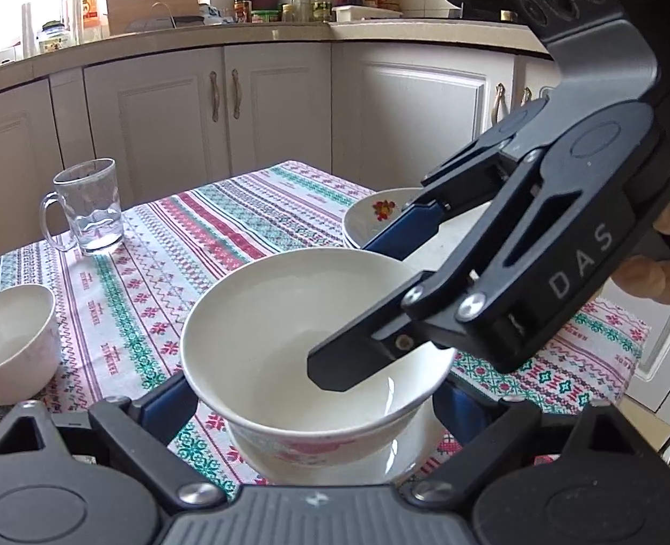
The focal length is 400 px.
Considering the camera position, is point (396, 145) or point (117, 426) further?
point (396, 145)

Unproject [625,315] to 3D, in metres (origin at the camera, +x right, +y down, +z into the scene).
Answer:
(0.281, 0.039, 0.311)

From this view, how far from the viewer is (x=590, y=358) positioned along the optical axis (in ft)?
0.88

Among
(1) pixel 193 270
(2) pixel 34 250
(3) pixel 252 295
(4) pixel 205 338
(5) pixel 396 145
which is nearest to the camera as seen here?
(4) pixel 205 338

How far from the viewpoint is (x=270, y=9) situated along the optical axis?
1274 millimetres

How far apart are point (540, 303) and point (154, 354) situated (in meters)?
0.28

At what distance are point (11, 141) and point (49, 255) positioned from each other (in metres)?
0.55

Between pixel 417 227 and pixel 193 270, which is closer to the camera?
pixel 417 227

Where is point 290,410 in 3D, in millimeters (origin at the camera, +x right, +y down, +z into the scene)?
(-19, 61, 169)

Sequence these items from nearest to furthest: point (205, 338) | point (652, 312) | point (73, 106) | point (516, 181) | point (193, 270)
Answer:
point (516, 181) < point (205, 338) < point (193, 270) < point (652, 312) < point (73, 106)

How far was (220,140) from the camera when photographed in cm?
105.5

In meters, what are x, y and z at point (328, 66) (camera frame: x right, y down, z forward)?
(-0.016, -0.653, 1.155)

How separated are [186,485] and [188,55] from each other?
1.07 m

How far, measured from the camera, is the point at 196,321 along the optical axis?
0.15m

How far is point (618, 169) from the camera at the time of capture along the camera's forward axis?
0.07m

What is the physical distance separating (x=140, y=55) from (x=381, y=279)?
0.96 m

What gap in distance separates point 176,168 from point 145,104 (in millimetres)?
203

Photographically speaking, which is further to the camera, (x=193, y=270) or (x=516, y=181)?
(x=193, y=270)

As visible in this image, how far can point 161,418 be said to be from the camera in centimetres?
10.7

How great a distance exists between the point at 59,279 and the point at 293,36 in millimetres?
952

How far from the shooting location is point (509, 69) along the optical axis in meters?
0.73

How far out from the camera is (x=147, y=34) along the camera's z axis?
75.5 cm

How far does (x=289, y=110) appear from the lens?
45.20 inches
